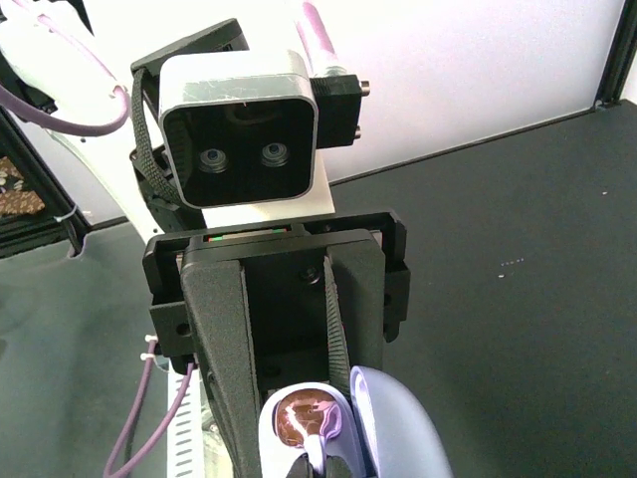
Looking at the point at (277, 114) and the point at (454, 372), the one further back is the point at (454, 372).
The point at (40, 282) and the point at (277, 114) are seventy-two centimetres apart.
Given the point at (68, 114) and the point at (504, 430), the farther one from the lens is the point at (504, 430).
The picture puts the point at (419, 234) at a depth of sixty-three centimetres.
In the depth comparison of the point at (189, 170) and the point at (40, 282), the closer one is the point at (189, 170).
